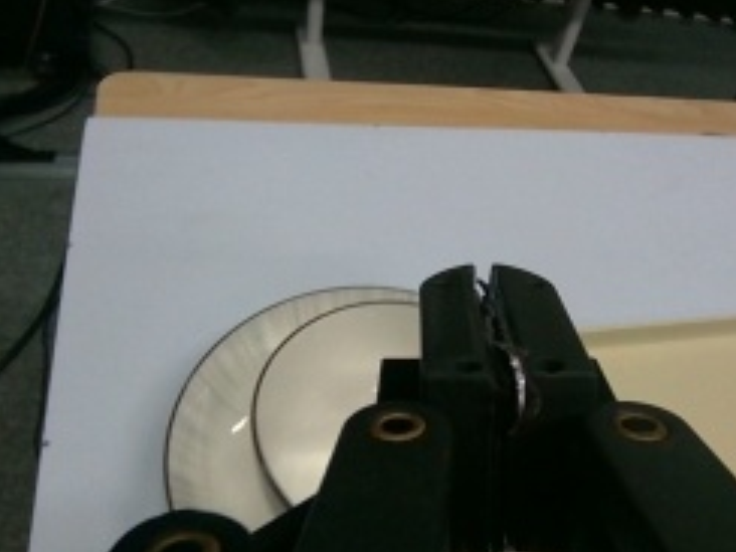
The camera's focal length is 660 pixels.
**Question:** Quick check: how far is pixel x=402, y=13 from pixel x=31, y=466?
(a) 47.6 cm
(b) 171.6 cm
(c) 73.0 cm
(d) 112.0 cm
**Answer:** b

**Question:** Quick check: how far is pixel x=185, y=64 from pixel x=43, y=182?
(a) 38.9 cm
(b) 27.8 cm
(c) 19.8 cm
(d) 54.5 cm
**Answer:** d

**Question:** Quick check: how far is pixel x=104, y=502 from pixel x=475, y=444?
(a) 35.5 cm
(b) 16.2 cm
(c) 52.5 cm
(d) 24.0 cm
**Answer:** d

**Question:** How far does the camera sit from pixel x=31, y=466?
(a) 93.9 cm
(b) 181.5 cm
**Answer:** a

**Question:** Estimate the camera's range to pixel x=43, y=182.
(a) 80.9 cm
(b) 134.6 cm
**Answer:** b

